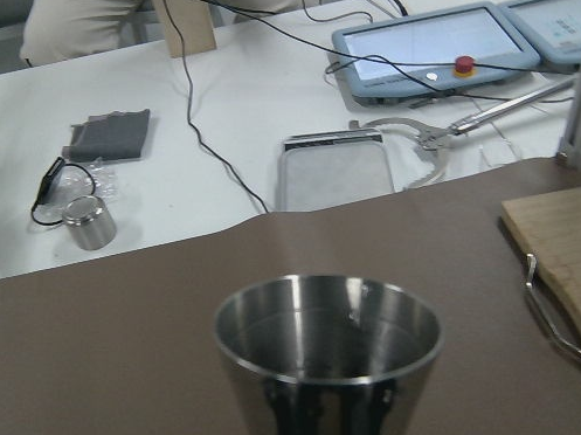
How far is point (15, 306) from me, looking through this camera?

522 mm.

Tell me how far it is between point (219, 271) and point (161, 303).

61 mm.

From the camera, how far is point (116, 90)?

996 mm.

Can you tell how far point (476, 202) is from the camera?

548 mm.

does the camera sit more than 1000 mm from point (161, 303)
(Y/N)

N.

